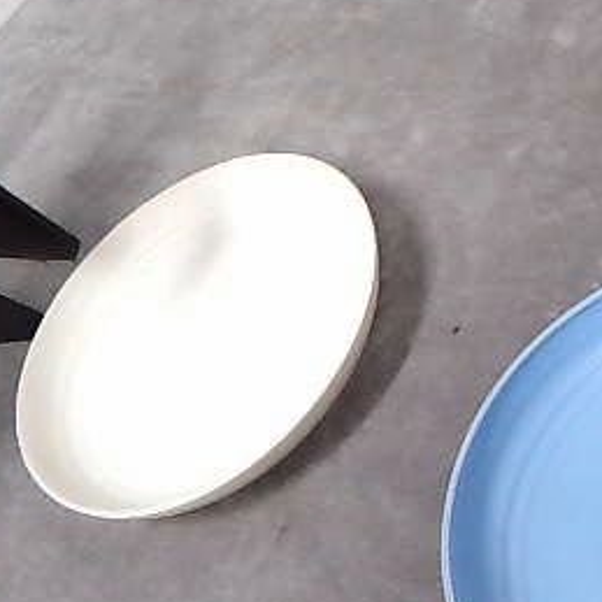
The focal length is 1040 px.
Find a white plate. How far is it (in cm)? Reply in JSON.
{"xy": [201, 338], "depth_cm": 51.1}
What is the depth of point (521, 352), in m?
0.38
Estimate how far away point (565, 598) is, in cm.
34.8
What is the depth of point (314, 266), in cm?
48.4
